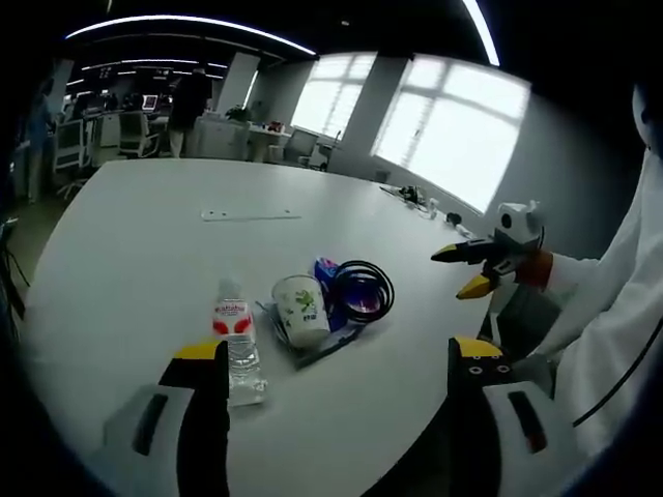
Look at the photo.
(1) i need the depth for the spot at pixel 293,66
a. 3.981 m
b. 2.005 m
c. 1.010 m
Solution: a
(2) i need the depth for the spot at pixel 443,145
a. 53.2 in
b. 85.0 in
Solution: b
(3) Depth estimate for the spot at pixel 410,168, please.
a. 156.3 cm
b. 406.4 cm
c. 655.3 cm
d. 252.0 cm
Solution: d
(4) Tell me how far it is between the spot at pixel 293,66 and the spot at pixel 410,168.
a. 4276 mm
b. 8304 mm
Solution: a
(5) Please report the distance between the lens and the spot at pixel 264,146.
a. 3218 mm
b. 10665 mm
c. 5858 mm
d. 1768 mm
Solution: a
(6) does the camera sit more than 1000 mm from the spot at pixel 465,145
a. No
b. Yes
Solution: b
